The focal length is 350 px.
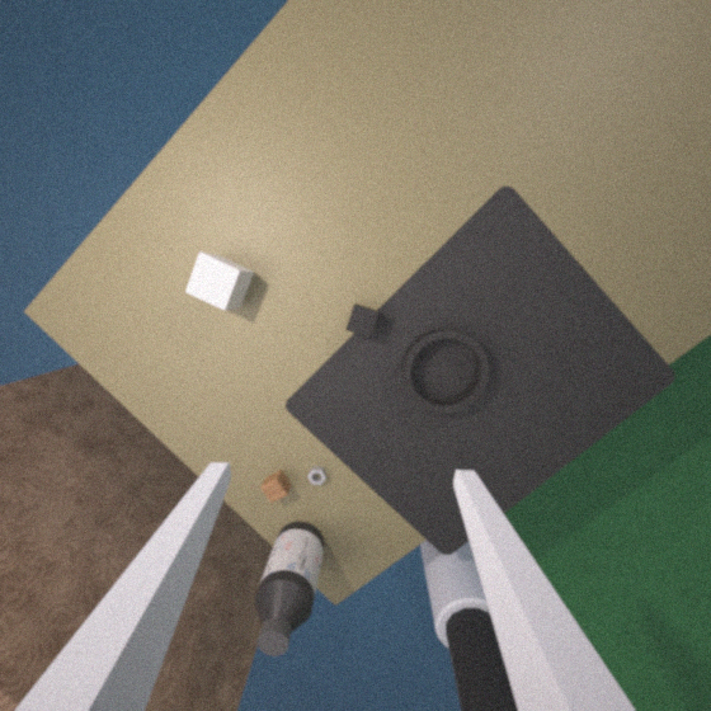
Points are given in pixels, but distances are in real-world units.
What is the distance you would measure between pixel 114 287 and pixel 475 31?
0.459 meters

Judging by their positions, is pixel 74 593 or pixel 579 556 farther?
pixel 579 556

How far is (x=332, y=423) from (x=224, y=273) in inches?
8.15

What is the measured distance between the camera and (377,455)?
42.4 centimetres

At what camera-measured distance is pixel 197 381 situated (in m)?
0.416

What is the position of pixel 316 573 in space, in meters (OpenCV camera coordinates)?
(-0.045, 0.251, 0.397)

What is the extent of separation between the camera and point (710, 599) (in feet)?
1.566

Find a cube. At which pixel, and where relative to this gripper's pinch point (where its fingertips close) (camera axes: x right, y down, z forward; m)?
(362,320), offset (0.012, -0.078, 0.240)

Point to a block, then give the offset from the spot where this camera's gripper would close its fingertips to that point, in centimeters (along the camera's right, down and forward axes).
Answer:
(276, 486), offset (-9.1, 11.6, 29.0)

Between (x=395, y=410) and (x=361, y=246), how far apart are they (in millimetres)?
192

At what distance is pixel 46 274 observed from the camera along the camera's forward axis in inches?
42.65

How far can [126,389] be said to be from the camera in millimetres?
422

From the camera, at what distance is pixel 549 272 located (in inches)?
14.59

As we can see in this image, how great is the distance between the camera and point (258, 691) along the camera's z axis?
1.396m

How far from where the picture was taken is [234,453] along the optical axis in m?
0.433

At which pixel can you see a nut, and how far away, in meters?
(318,479), 0.430 meters

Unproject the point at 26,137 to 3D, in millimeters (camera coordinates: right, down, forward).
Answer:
(-957, -632, 1002)

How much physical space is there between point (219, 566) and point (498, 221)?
2.221 feet

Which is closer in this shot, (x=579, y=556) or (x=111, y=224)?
(x=111, y=224)

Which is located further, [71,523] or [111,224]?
[71,523]

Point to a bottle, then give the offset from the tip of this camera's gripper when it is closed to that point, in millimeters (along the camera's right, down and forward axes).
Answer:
[288,585], offset (-65, 197, 234)
